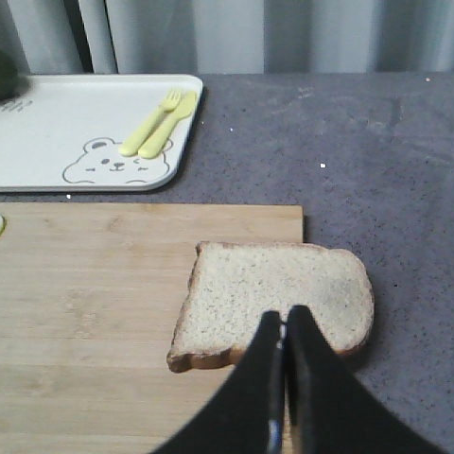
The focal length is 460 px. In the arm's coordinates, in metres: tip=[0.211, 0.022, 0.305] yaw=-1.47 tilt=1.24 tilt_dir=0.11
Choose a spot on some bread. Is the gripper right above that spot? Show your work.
Bread: at (239, 281)
Where the gripper would land: below the picture
Error right in the picture ~ -0.044 m
Error up in the picture ~ 0.170 m
Picture right, in the arm's axes = (cos(yaw), sin(yaw)) = (cos(-1.47), sin(-1.47)) = (0.101, -0.995)
Picture up, in the arm's axes = (-sin(yaw), cos(yaw)) = (0.995, 0.101)
Move = error right * picture right + error up * picture up = -0.044 * (0.101, -0.995) + 0.170 * (0.995, 0.101) = (0.165, 0.061) m
Goal = tip + move = (0.211, 0.022) + (0.165, 0.061) = (0.376, 0.083) m
Distance to move = sqrt(0.165**2 + 0.061**2) = 0.176 m
Lined up (within 0.02 m)? 0.176 >= 0.02, so no
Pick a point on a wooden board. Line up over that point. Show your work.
Wooden board: at (86, 279)
Where the gripper would land: below the picture
Error right in the picture ~ -0.170 m
Error up in the picture ~ 0.191 m
Picture right, in the arm's axes = (cos(yaw), sin(yaw)) = (cos(-1.47), sin(-1.47)) = (0.101, -0.995)
Picture up, in the arm's axes = (-sin(yaw), cos(yaw)) = (0.995, 0.101)
Move = error right * picture right + error up * picture up = -0.170 * (0.101, -0.995) + 0.191 * (0.995, 0.101) = (0.173, 0.188) m
Goal = tip + move = (0.211, 0.022) + (0.173, 0.188) = (0.384, 0.210) m
Distance to move = sqrt(0.173**2 + 0.188**2) = 0.255 m
Lined up to begin with (within 0.02 m)? 0.255 >= 0.02, so no
